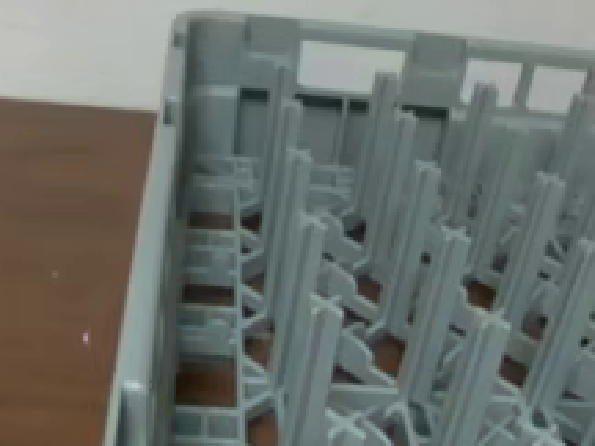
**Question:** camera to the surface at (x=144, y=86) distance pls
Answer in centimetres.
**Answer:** 59.9cm

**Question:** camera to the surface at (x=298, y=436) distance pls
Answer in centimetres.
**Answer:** 30.8cm

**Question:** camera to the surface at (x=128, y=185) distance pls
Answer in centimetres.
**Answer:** 51.8cm

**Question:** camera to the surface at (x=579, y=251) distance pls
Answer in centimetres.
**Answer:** 34.0cm

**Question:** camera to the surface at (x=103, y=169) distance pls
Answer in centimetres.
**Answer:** 53.1cm

